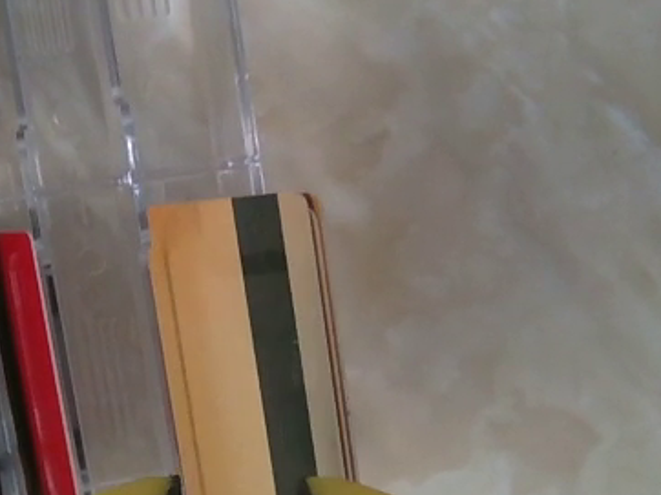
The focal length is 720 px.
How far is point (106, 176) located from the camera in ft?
0.702

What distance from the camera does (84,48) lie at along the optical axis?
210 mm

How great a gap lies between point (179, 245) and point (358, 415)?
0.117m

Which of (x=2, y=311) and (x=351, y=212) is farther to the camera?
(x=351, y=212)

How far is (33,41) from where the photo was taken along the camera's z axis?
8.17 inches

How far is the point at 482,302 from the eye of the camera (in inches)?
9.43

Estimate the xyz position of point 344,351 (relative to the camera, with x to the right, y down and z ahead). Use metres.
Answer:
(0.004, 0.033, 0.234)

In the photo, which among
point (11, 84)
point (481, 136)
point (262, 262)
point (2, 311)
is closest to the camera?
point (262, 262)

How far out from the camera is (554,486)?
25.0 cm

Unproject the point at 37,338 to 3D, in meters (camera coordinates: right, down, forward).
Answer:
(-0.064, 0.020, 0.152)

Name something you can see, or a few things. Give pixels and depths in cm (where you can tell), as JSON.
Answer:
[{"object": "tan card", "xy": [229, 417], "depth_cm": 14.0}, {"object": "clear tray", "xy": [0, 33]}]

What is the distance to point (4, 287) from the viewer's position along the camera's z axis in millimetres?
158

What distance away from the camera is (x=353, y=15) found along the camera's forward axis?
224mm

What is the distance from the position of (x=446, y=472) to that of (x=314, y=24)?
150 mm

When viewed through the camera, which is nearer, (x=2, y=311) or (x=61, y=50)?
(x=2, y=311)

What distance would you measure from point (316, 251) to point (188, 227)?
31mm

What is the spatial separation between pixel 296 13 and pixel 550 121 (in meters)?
0.087

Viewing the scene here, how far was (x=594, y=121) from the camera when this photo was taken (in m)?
0.240
